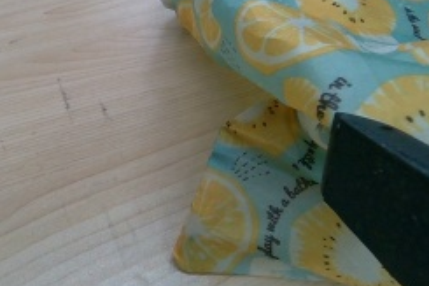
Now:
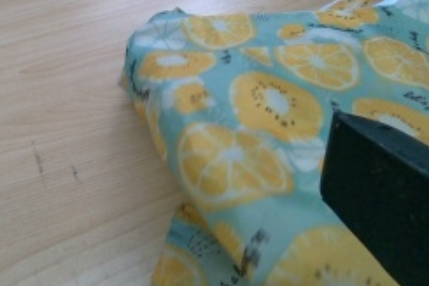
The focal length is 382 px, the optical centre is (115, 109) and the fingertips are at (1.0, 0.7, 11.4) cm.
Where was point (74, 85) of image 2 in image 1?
[102, 25]
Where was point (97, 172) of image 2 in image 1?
[128, 109]
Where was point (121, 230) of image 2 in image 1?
[156, 166]
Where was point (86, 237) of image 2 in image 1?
[117, 173]
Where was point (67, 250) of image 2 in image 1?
[96, 184]
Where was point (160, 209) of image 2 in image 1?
[202, 145]
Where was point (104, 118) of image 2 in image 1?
[136, 57]
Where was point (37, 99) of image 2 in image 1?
[63, 38]
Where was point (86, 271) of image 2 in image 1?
[118, 205]
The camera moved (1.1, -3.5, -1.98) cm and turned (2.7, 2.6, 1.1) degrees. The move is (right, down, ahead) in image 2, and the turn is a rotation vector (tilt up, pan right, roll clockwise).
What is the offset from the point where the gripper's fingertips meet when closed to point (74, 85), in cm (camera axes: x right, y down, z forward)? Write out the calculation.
In image 1: (102, 25)
Lens distortion: small
Corrected for the turn = (102, 25) rotated by (-2.7, -2.6, -1.1) degrees = (83, 44)
Parallax in y = 44 − 85 = -41 px
Pixels from centre = 44 − 109 = -65 px
Depth = (focal length × move down − pixels from centre × move ahead) ÷ parallax = (382 × (-3.5) − (-65) × (-1.98)) ÷ (-41) = (-1337 − 128.7) ÷ (-41) = -1465.7 ÷ (-41) = 35.7 cm
Right of the camera = (x − centre x) × depth ÷ focal length = (74 − 115) × 35.7 ÷ 382 = -3.8 cm
Down from the camera = (y − centre y) × depth ÷ focal length = (85 − 109) × 35.7 ÷ 382 = -2.2 cm
Offset = (right, down, depth) − fingertips = (-3.8, -2.2, 35.7) − (1.0, 0.7, 11.4) = (-4.8, -2.9, 24.3) cm
Would closing now pinch that exact spot? no
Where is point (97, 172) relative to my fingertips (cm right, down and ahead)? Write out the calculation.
In image 1: (128, 109)
Lens distortion: small
Corrected for the turn = (128, 109) rotated by (-2.7, -2.6, -1.1) degrees = (111, 127)
Parallax in y = 127 − 172 = -45 px
Pixels from centre = 127 − 109 = 18 px
Depth = (focal length × move down − pixels from centre × move ahead) ÷ parallax = (382 × (-3.5) − 18 × (-1.98)) ÷ (-45) = (-1337 − (-35.64)) ÷ (-45) = -1301.36 ÷ (-45) = 28.9 cm
Right of the camera = (x − centre x) × depth ÷ focal length = (97 − 115) × 28.9 ÷ 382 = -1.4 cm
Down from the camera = (y − centre y) × depth ÷ focal length = (172 − 109) × 28.9 ÷ 382 = 4.8 cm
Offset = (right, down, depth) − fingertips = (-1.4, 4.8, 28.9) − (1.0, 0.7, 11.4) = (-2.4, 4.1, 17.5) cm
Would closing now pinch that exact spot? no
